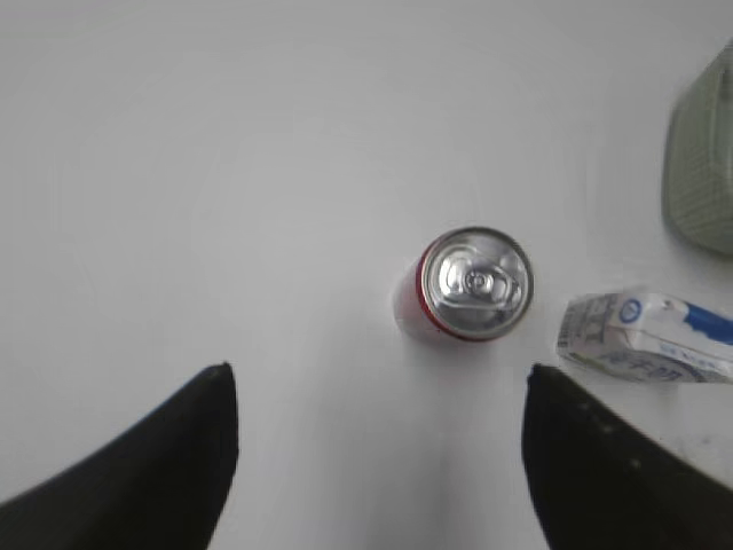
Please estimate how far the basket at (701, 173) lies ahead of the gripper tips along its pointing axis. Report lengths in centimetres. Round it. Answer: 28 centimetres.
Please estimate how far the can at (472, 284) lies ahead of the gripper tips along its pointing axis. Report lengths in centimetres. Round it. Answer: 14 centimetres.
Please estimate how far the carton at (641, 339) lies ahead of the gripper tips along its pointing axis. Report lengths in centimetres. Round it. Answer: 16 centimetres.
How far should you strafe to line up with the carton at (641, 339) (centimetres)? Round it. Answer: 14 centimetres right.
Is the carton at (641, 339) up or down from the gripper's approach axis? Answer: Down.
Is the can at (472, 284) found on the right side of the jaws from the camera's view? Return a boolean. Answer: True
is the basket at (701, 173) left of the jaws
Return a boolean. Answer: False
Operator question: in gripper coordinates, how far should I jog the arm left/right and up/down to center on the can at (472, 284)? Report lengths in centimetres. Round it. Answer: 4 centimetres right and 3 centimetres down.
